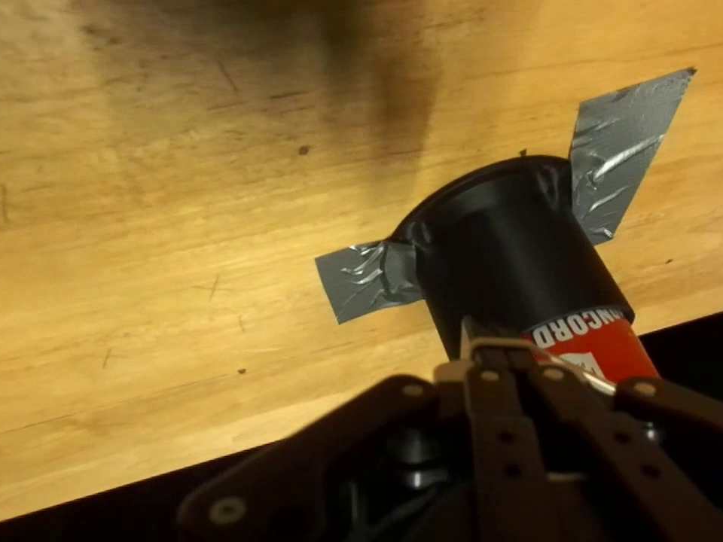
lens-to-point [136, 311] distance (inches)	9.7
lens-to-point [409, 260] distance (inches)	10.3
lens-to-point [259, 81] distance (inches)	6.6
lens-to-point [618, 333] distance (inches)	8.3
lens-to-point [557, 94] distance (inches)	8.2
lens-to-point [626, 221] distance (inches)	12.1
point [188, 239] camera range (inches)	8.6
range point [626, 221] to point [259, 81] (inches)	9.1
